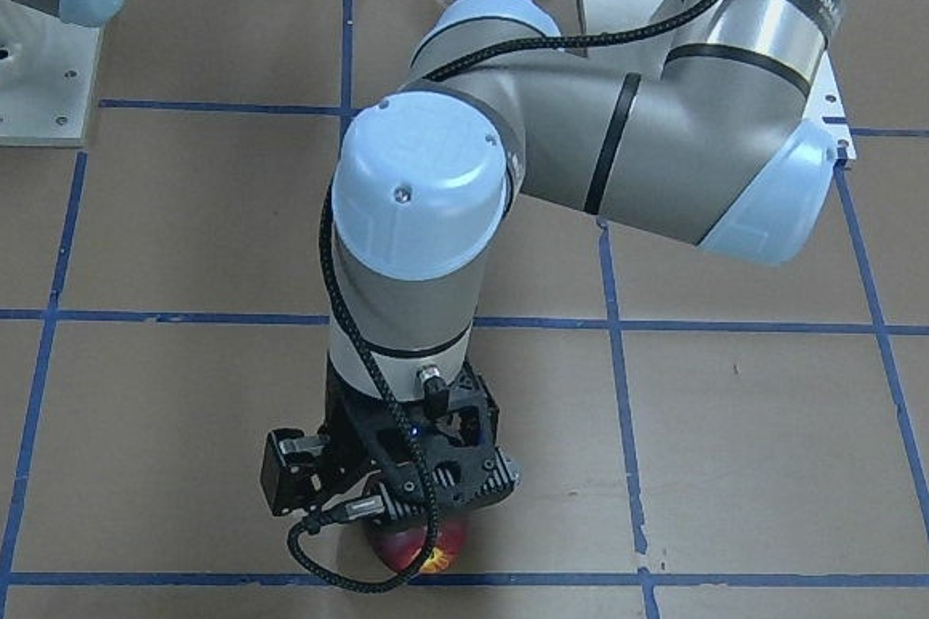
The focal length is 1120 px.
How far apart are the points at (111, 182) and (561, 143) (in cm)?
60.6
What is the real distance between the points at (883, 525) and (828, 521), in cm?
4.4
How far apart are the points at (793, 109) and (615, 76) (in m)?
0.093
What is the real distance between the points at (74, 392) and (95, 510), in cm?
11.3
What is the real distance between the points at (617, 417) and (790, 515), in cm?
15.9
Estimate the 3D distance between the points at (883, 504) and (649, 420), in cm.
19.8
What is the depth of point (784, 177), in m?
0.550
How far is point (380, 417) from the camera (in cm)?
60.5
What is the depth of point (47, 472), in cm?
89.3
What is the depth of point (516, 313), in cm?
98.5
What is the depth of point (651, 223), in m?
0.576
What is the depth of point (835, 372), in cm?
97.1
